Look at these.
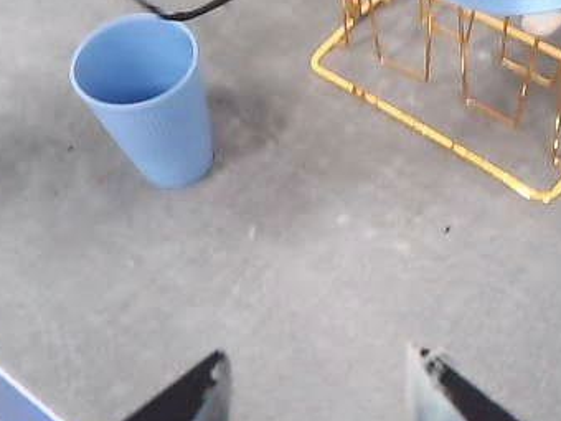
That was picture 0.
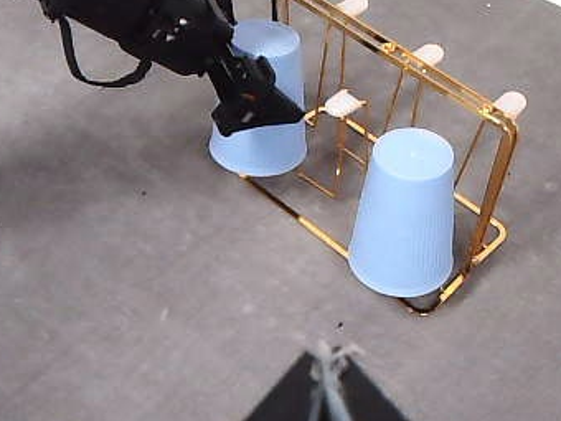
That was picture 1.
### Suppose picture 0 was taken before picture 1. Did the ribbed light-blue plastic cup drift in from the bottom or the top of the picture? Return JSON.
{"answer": "the top"}

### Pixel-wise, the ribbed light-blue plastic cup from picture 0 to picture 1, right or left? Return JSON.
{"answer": "right"}

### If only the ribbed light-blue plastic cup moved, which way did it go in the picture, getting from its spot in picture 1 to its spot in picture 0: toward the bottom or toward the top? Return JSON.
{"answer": "toward the top"}

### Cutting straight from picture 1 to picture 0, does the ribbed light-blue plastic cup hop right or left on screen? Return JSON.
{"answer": "left"}

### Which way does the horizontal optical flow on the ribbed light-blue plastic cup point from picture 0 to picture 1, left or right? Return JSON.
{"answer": "right"}

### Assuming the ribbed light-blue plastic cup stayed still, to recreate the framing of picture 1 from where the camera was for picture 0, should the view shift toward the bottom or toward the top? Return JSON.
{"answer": "toward the top"}

